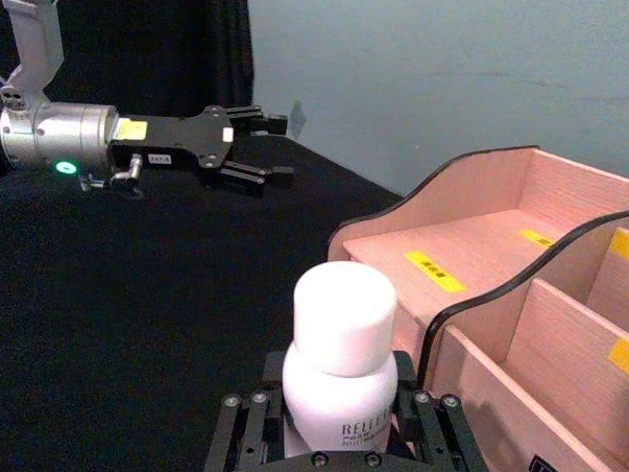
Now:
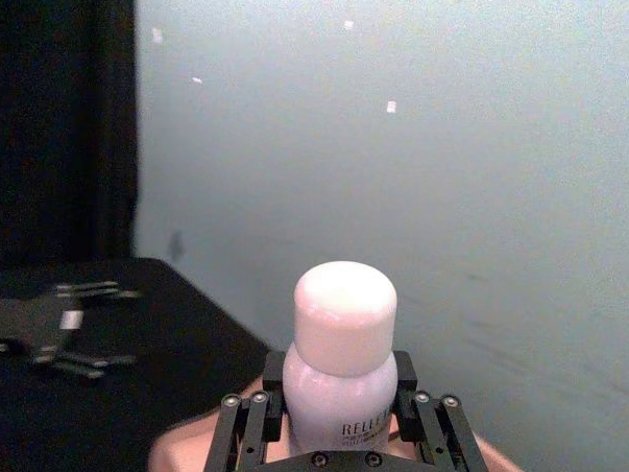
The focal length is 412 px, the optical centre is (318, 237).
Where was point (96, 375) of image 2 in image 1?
[260, 181]
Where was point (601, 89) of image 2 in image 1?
out of view
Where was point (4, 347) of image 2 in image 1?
[172, 158]
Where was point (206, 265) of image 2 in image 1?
[331, 129]
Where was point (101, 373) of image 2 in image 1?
[263, 181]
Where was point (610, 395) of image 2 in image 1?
out of view
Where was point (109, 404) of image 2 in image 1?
[262, 240]
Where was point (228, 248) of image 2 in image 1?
[356, 102]
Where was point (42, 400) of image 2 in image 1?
[203, 236]
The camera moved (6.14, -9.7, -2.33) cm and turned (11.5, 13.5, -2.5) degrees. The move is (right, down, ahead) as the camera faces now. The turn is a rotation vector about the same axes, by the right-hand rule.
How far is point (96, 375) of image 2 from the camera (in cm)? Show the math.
In image 1: (260, 181)
Lens distortion: small
Without the rotation = (260, 181) rotated by (-11.5, -13.5, 2.5) degrees = (157, 259)
Shift in y = 259 - 375 = -116 px
Pixels from centre = 259 - 237 = 22 px
Depth = (focal length · move down - pixels from centre · move ahead) / shift = (412 · (-9.7) - 22 · (-2.33)) / (-116) = (-3996.4 - (-51.26)) / (-116) = -3945.14 / (-116) = 34.0 cm
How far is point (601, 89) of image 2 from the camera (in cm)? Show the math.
In image 1: out of view, so can't triangulate
Estimated depth ≈ 29.2 cm
